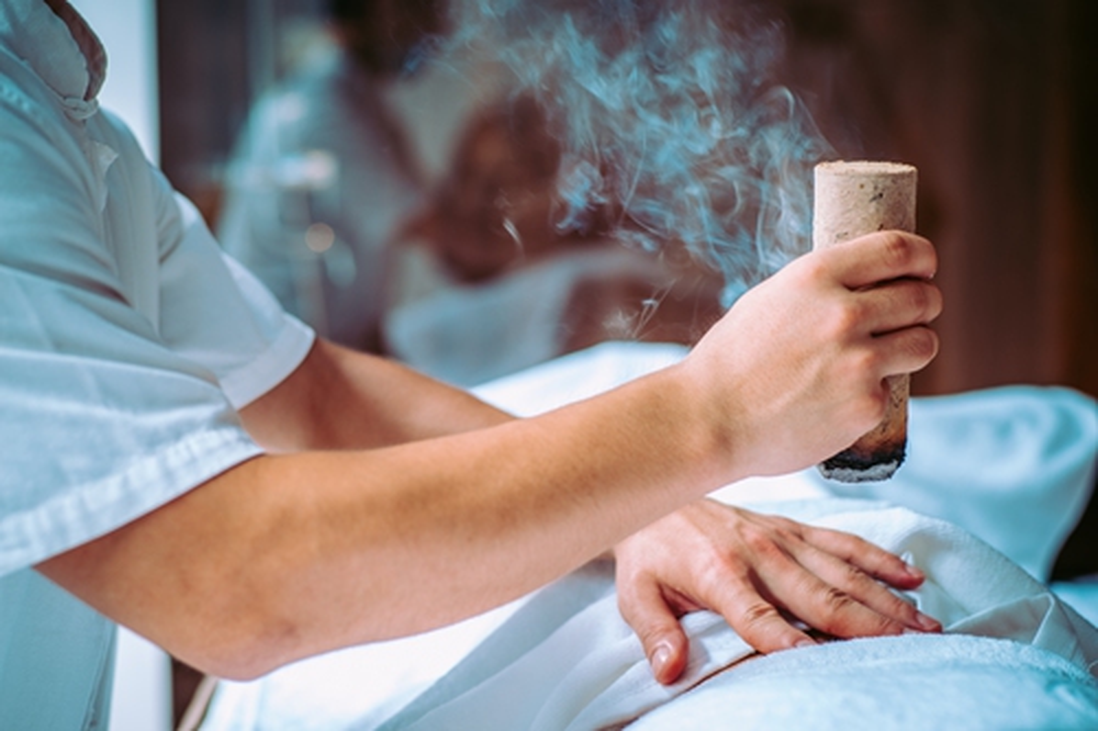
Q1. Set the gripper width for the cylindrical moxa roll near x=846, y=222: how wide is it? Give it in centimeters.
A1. ~4.3 centimeters.

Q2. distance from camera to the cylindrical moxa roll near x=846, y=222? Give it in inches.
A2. ~28.2 inches.

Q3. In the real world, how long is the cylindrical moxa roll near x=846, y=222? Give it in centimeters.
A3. ~13.5 centimeters.

